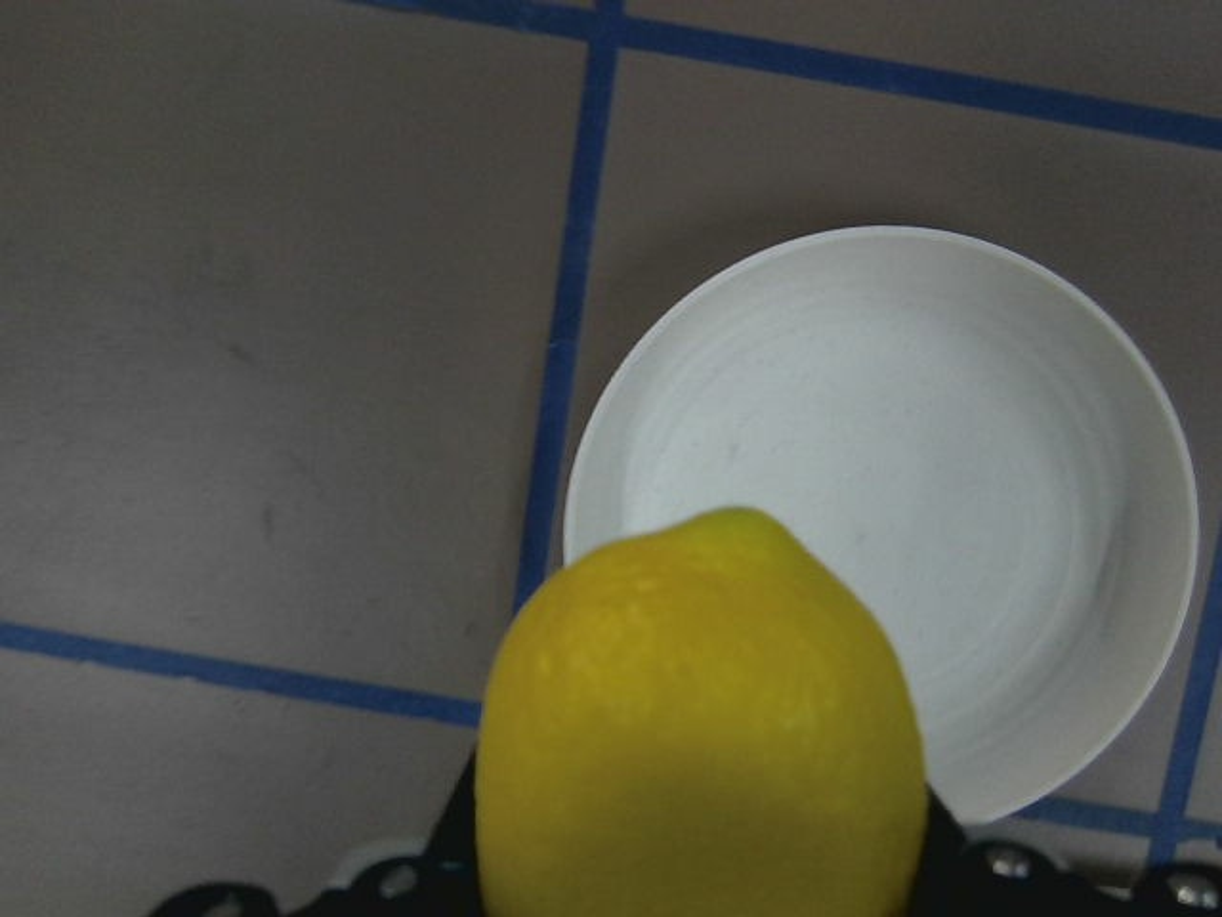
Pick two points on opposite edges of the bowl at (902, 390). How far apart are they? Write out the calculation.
True span ~ 19.5 cm
Edge pixels: (661, 319), (1169, 652)
Apparent span = sqrt((1169 - 661)**2 + (652 - 319)**2) = 607 px
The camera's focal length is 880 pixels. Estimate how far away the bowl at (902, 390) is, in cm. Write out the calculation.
Distance from the camera = focal length * true span / apparent span = 880 * 19.5 / 607 = 28.3 cm
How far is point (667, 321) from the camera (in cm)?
27.2
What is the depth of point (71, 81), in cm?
29.4
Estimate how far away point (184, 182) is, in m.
0.30
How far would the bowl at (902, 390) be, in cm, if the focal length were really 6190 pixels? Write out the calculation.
Distance from the camera = focal length * true span / apparent span = 6190 * 19.5 / 607 = 198.9 cm
